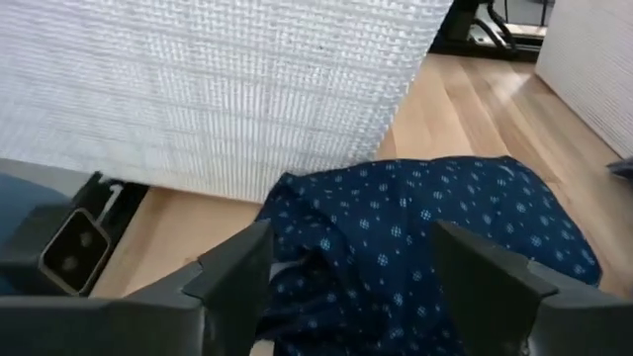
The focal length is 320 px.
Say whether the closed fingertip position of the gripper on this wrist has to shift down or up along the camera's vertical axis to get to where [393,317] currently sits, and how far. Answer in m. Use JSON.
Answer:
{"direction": "down", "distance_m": 0.045}

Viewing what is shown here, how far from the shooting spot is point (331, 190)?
0.180 m

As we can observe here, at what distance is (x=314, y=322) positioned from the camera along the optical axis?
6.45 inches

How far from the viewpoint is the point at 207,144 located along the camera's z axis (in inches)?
8.45

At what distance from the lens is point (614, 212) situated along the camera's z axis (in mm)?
307

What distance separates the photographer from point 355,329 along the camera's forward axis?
0.517ft

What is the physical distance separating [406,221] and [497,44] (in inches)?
20.17

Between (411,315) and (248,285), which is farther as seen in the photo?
(411,315)

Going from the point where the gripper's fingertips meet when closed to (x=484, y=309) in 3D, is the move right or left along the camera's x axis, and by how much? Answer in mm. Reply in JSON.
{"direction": "right", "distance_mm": 28}

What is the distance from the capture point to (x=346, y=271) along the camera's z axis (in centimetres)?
14.9

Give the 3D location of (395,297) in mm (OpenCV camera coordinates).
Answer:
(33, 53, 145)

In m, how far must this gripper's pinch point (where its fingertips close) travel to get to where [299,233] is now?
0.057

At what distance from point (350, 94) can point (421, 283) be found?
10.5 centimetres

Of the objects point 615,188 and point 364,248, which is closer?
point 364,248

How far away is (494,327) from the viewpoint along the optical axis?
7.3 centimetres

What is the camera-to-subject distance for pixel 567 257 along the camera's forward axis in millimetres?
172

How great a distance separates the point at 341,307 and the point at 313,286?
2.3 cm

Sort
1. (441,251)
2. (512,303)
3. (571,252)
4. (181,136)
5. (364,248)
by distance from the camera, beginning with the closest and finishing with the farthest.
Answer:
(512,303)
(441,251)
(364,248)
(571,252)
(181,136)

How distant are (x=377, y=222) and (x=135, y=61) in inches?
6.02

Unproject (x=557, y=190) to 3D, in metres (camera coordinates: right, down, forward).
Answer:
(0.242, 0.010, 0.324)

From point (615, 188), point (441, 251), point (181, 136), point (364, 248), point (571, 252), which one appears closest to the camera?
point (441, 251)

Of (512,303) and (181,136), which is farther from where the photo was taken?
(181,136)

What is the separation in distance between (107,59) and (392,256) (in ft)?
0.592

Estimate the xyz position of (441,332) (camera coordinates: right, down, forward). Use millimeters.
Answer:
(61, 78, 162)

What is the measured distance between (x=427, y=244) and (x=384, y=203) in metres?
0.030

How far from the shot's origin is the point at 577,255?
0.176 m

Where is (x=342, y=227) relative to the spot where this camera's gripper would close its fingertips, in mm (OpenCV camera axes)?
(-1, 4, 41)
